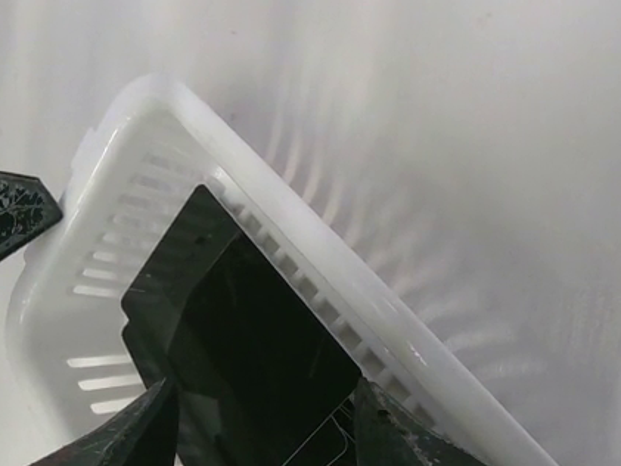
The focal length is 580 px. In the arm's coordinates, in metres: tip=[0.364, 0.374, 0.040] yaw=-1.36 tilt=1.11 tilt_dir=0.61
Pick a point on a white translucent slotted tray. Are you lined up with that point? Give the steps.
White translucent slotted tray: at (160, 143)
Where the gripper would land if lowered straight down: (287, 394)
Gap right in the picture ≈ -0.028 m
Gap up in the picture ≈ 0.069 m
Picture right, in the arm's axes = (cos(yaw), sin(yaw)) = (cos(-1.36), sin(-1.36)) = (0.209, -0.978)
Picture up, in the arm's axes = (-sin(yaw), cos(yaw)) = (0.978, 0.209)
Move = gap right × picture right + gap up × picture up = -0.028 × (0.209, -0.978) + 0.069 × (0.978, 0.209) = (0.062, 0.042) m
New position = tip + move = (0.364, 0.374) + (0.062, 0.042) = (0.426, 0.416) m
Length of the move = √(0.062² + 0.042²) = 0.075 m
Lined up (within 0.02 m)? 0.075 ≥ 0.02, so no
